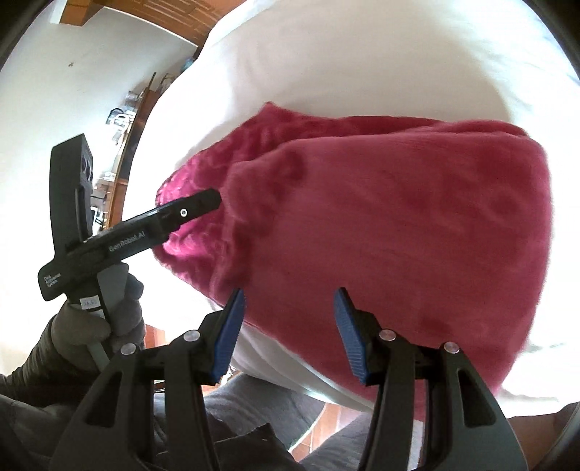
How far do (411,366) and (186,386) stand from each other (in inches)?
2.83

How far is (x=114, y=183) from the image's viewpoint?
164.7cm

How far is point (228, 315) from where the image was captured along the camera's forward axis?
3.65 inches

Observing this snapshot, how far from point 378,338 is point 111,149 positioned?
2.792 m

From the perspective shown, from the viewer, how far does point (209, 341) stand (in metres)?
0.075

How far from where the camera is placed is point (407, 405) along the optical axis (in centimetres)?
4.3

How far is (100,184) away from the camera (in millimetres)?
1693

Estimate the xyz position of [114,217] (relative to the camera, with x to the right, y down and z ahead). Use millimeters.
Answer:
(-1645, -201, 1630)

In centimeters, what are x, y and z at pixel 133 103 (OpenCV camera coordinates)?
(-199.4, -173.6, 195.7)

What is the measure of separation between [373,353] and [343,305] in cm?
3.3

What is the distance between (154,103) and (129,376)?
3.136 m

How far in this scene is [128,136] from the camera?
174.7 centimetres

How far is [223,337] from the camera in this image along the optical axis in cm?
8.1

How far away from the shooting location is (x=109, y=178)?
1707 mm

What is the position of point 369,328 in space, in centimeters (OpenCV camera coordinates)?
(3.3, 3.7, 8.3)

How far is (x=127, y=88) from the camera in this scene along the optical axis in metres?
1.855

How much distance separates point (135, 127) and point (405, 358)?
2.814 meters
